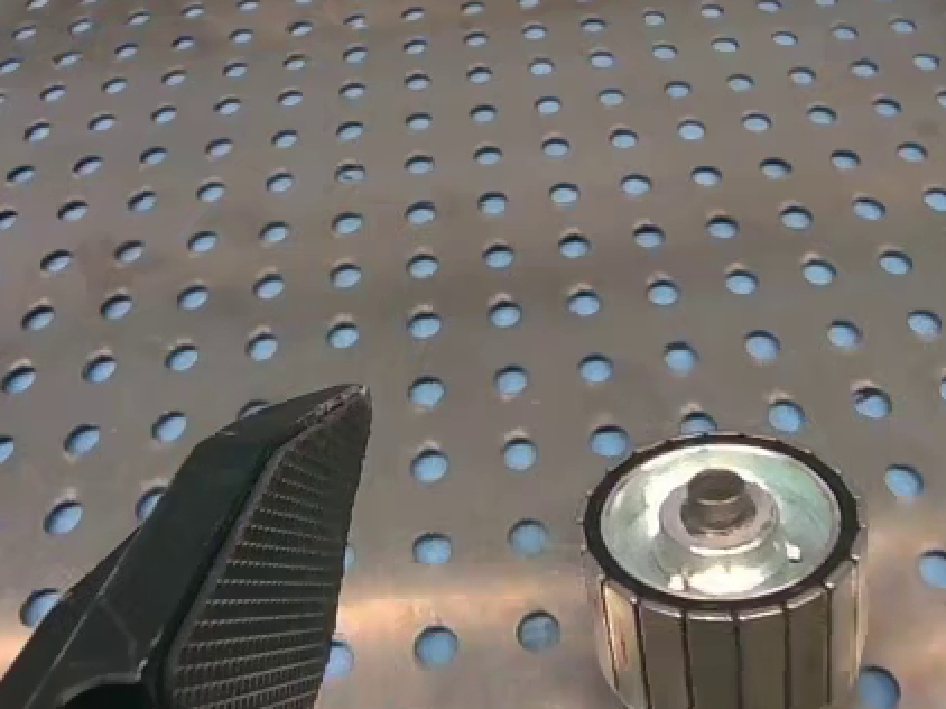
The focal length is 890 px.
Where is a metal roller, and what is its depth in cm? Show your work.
Position in the image: (725, 541)
Edge pixels: (590, 587), (861, 587)
Span in the image = 861 - 590 = 271 px
True span: about 4.1 cm
Distance = focal length * true span / span in the image = 890 * 4.1 / 271 = 13.5 cm
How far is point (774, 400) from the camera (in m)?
0.177
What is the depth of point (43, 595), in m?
0.158
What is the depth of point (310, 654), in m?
0.081
